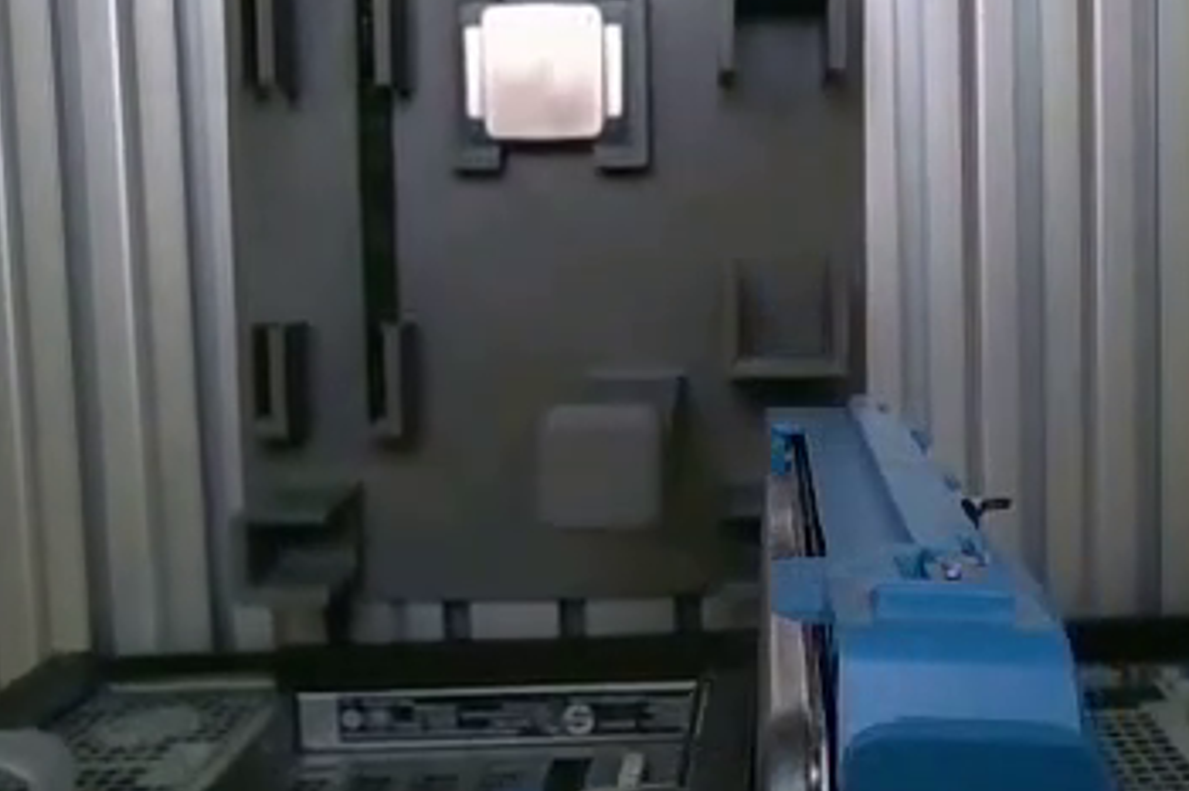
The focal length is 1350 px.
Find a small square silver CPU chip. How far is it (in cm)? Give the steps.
Location: (541, 59)
Edges: (467, 72), (619, 72)
Size in pixels = 619 - 467 = 152 px
Actual size ~ 4.8 cm
Distance = focal length * actual size / size in pixels = 1350 * 4.8 / 152 = 42.6 cm
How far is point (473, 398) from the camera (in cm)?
44.2
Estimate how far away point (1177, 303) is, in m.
0.454
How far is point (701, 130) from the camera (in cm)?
43.7
